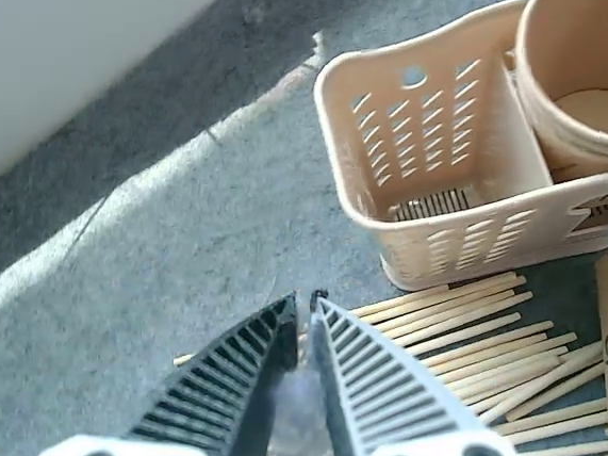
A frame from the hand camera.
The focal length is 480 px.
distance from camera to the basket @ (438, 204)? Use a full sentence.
From the look of it, the basket @ (438, 204) is 0.31 m from the camera.

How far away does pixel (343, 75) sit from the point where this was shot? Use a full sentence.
The estimated depth of pixel (343, 75) from the camera is 0.19 m.

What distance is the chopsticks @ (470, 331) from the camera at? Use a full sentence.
The depth of the chopsticks @ (470, 331) is 0.29 m.

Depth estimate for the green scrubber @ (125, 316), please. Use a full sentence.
I can't see the green scrubber here.

